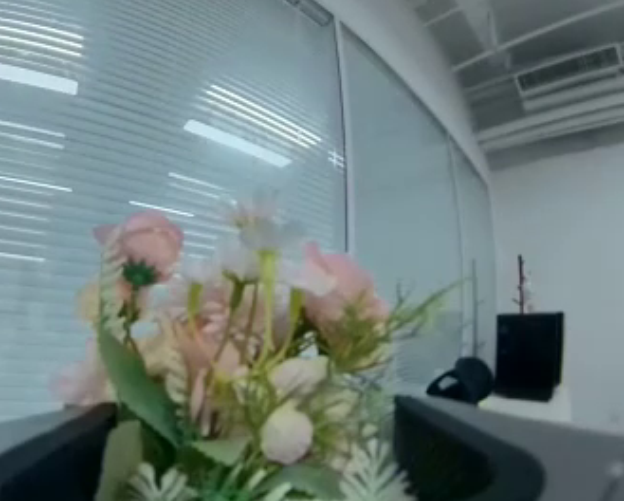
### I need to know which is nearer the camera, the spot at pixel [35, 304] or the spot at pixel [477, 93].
The spot at pixel [35, 304].

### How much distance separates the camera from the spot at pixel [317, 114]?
85.1 centimeters.

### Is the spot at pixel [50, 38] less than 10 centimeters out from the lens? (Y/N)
N.

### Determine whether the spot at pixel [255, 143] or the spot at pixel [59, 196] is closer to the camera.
The spot at pixel [59, 196].

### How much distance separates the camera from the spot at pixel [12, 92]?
28.3 centimeters.

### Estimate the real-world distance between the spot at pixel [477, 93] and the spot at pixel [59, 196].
327.5 centimeters.

